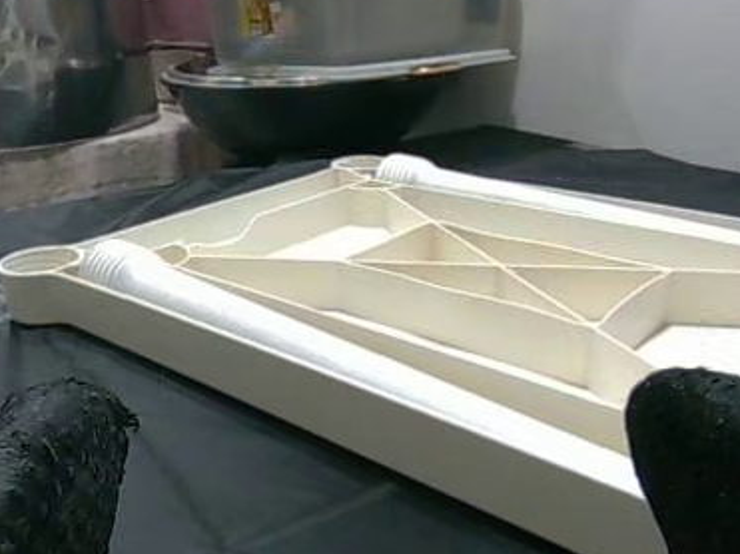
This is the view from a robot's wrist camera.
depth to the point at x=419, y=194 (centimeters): 63.6
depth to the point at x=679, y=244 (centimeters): 52.5
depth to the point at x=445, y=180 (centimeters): 64.2
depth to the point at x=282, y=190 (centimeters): 64.3
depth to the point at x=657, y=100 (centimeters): 85.7
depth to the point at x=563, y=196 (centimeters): 59.4
